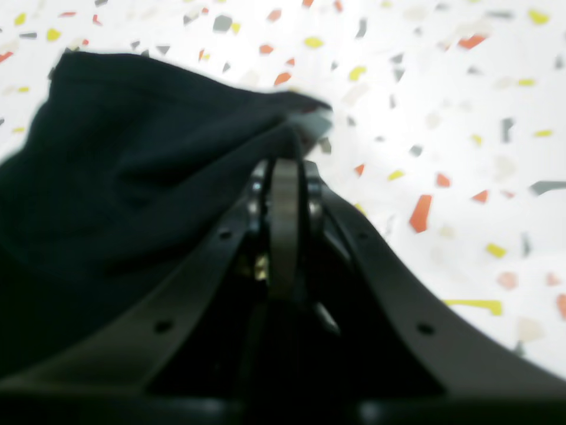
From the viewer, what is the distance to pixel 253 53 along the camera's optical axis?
20.4 cm

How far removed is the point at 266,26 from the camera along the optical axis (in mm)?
208

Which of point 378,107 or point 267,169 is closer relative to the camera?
point 267,169

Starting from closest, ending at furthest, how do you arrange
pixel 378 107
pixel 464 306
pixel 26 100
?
1. pixel 464 306
2. pixel 378 107
3. pixel 26 100

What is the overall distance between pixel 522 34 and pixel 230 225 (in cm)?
20.5

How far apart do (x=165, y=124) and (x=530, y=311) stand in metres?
0.206

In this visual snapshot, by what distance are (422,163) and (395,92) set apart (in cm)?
4.5

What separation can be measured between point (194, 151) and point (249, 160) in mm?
31

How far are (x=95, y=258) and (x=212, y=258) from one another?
129 mm

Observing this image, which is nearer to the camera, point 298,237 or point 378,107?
point 298,237

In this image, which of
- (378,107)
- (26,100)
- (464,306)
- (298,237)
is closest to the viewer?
(298,237)

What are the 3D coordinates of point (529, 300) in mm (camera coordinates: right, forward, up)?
(115, 146, -41)

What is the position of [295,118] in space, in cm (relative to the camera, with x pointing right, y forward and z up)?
(0.7, 16.6, 4.8)

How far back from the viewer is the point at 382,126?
17.8cm

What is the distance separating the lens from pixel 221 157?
0.168m

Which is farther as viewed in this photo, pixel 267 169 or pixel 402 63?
pixel 402 63

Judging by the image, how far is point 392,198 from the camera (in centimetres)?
16.8

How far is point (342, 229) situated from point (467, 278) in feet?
0.334

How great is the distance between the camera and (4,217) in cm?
18.3

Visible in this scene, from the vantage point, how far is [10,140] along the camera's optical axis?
21.5 cm

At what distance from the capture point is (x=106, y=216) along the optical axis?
0.587ft

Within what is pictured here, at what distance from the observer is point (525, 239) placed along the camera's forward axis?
15.3 centimetres

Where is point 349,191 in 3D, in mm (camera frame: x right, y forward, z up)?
(36, 172, 11)
